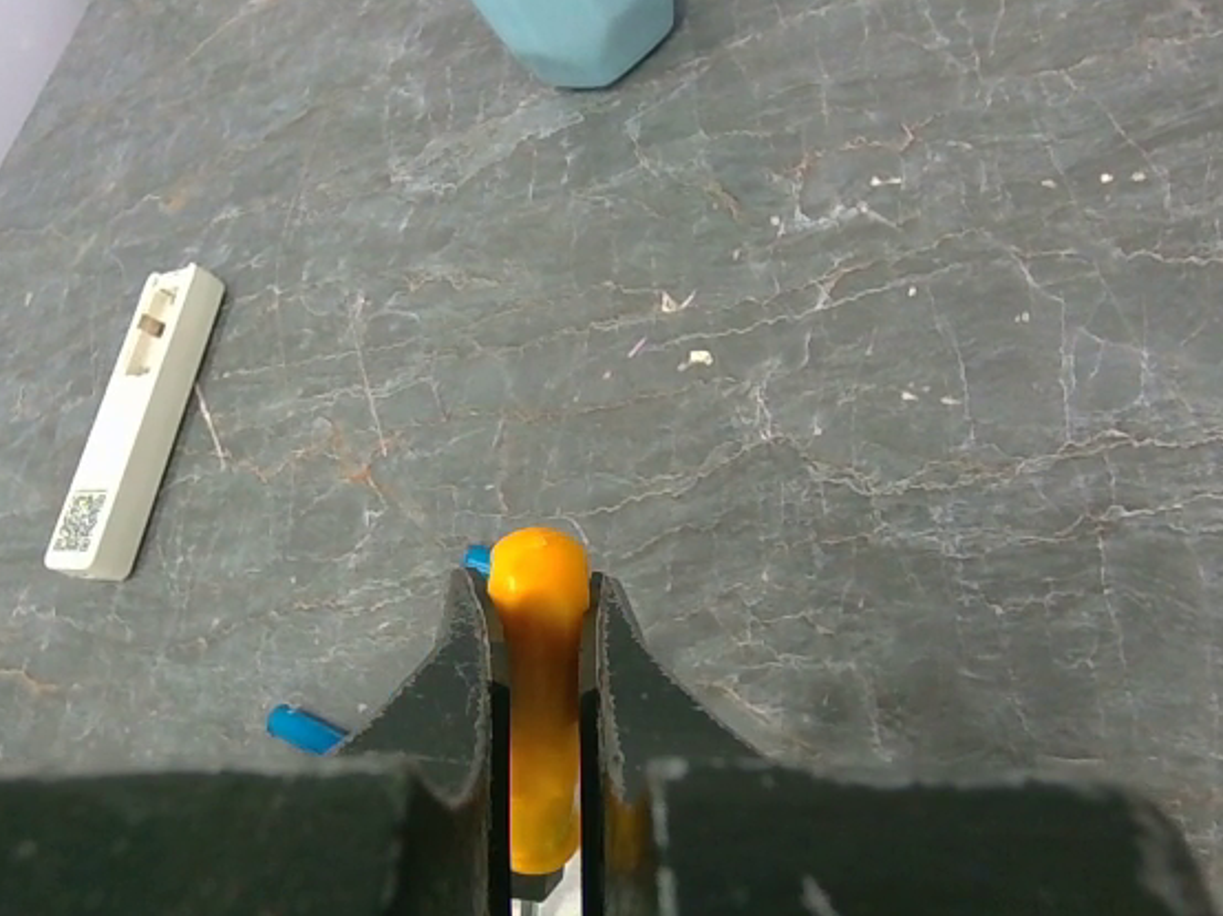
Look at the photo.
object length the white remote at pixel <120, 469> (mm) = 149
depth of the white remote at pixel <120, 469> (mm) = 364
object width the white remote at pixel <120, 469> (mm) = 37
